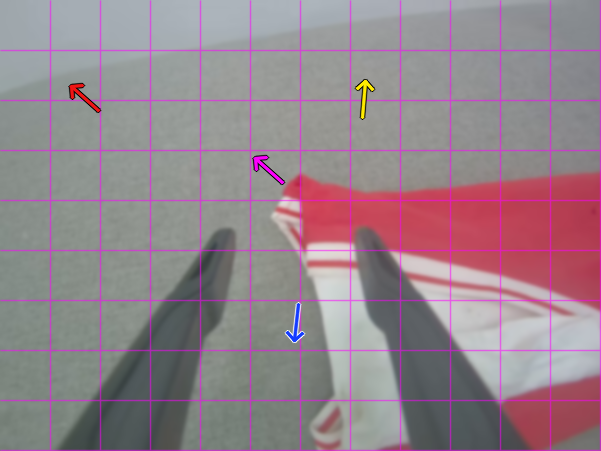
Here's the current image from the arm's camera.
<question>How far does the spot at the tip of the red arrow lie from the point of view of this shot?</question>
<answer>approx. 35.4 centimetres</answer>
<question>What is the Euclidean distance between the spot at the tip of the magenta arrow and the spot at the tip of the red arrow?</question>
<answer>approx. 27.8 centimetres</answer>
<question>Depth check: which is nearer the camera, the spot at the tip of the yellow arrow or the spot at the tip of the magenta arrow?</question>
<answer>the spot at the tip of the magenta arrow</answer>
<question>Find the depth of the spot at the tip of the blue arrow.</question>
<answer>approx. 18.4 centimetres</answer>
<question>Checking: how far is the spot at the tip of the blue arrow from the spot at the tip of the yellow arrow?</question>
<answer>approx. 24.9 centimetres</answer>
